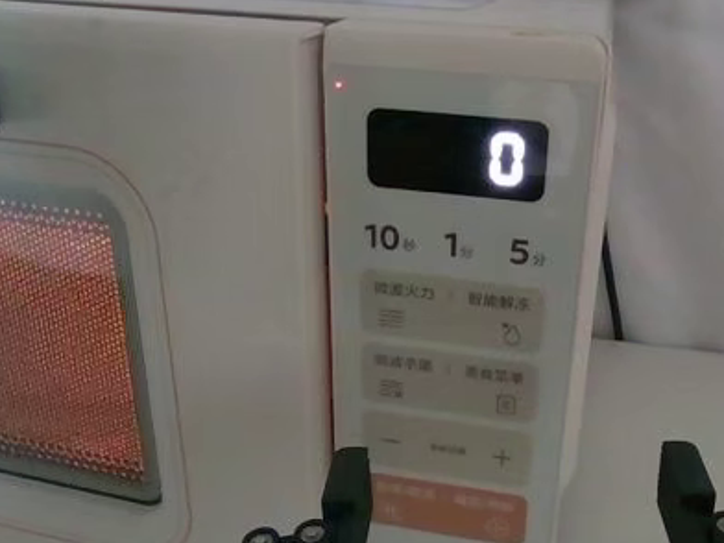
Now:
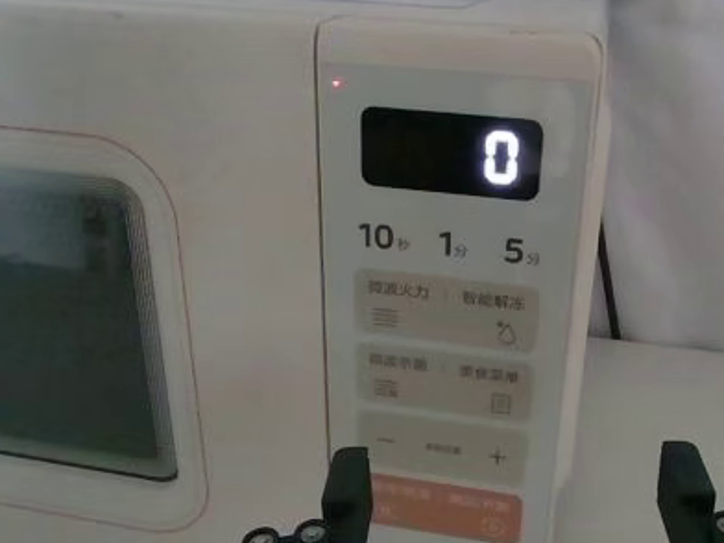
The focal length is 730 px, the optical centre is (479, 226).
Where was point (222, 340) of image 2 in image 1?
[228, 341]
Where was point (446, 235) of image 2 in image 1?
[451, 236]
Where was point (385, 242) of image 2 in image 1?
[390, 243]
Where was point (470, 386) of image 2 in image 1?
[475, 387]
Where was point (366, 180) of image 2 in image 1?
[372, 181]
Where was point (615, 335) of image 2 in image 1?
[619, 336]
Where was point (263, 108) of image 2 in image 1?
[269, 109]
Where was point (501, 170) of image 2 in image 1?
[506, 172]
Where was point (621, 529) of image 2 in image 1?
[624, 530]
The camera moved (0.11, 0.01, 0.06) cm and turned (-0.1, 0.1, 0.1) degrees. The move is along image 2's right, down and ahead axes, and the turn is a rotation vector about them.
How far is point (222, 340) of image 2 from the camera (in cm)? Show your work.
Same point in image 1: (228, 341)
Lens distortion: small
Without the rotation = (228, 341) rotated by (0.1, -0.1, -0.1) degrees = (227, 340)
Disparity in x = 227 − 222 = 5 px, too small to triangulate
Depth by eye ≈ 25.1 cm
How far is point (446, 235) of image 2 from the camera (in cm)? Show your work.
Same point in image 1: (451, 236)
Lens distortion: small
Without the rotation = (451, 236) rotated by (0.1, -0.1, -0.1) degrees = (450, 235)
Disparity in x = 450 − 446 = 4 px, too small to triangulate
Depth by eye ≈ 22.1 cm
